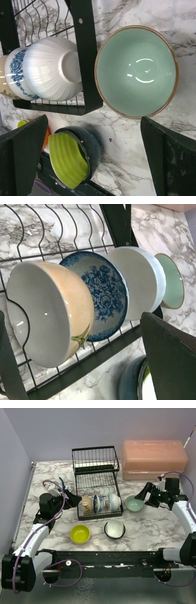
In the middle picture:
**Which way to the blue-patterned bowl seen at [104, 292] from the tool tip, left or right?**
right

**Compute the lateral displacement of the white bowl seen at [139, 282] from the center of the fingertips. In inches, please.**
right by 3.6 in

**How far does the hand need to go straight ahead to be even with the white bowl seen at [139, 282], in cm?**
~14.2 cm

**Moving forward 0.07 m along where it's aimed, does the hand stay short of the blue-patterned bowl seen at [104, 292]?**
yes

